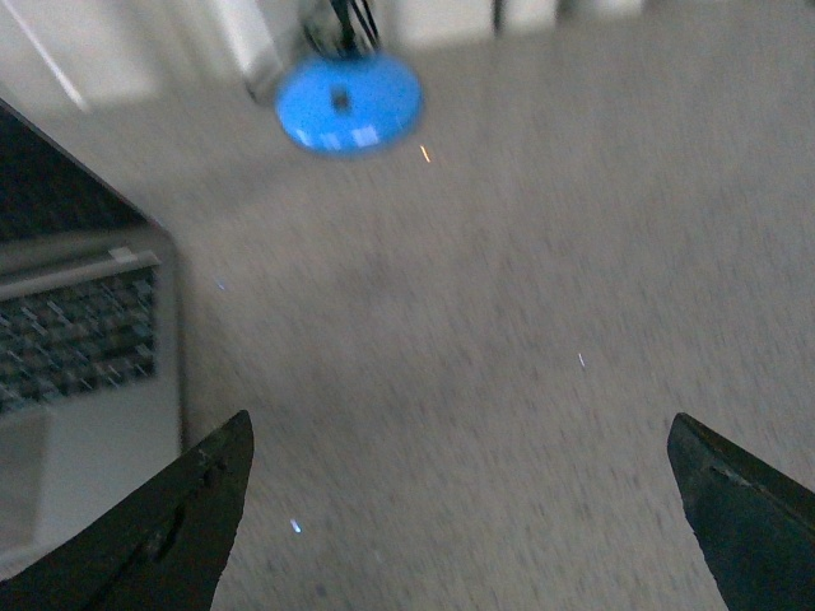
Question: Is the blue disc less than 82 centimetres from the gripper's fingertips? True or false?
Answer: true

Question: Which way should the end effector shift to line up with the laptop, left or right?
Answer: left

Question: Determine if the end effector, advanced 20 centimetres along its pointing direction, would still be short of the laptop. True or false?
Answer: true

